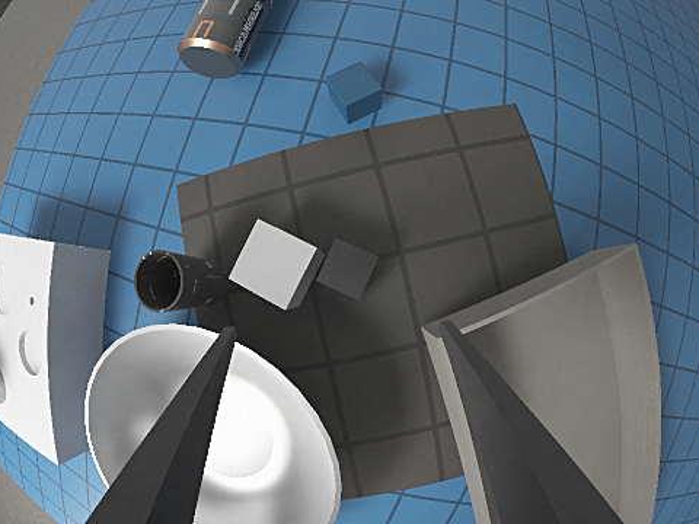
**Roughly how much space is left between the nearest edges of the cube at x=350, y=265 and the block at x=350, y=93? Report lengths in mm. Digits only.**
83

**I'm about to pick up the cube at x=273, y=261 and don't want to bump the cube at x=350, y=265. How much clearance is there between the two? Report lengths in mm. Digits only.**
5

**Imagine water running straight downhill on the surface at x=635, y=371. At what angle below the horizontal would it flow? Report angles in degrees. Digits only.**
90

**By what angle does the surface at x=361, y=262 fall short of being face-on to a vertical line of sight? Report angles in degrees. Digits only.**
0

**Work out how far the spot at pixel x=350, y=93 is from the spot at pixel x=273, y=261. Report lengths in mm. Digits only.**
114

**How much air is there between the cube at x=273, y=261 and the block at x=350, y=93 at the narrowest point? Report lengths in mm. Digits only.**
87

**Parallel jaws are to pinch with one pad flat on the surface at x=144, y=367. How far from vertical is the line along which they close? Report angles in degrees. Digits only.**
53

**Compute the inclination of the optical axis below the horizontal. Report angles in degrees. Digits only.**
85

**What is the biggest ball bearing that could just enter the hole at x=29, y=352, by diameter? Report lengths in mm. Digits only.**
35

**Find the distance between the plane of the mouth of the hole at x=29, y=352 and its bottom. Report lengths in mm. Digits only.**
6

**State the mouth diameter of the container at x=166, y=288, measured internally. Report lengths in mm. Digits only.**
31

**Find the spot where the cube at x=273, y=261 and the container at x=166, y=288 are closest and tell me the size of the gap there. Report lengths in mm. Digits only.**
16

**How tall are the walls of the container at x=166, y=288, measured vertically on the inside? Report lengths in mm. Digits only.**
54

